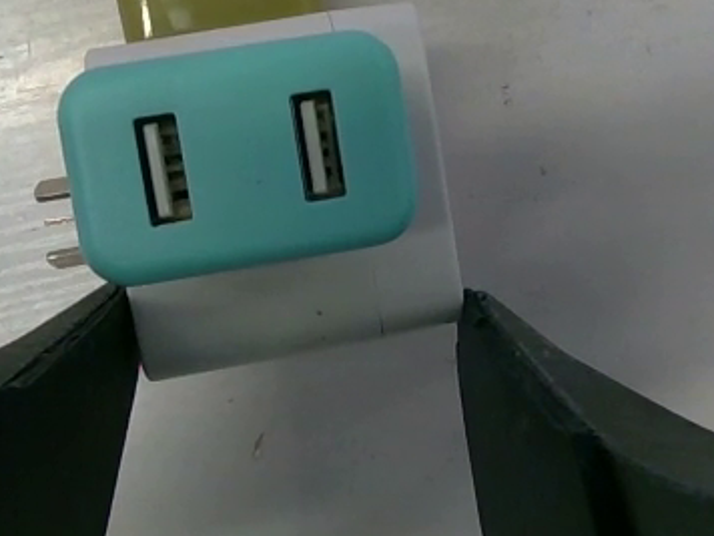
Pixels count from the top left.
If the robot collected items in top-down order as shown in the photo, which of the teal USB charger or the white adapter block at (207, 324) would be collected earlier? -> the teal USB charger
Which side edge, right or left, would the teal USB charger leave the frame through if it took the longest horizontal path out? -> right
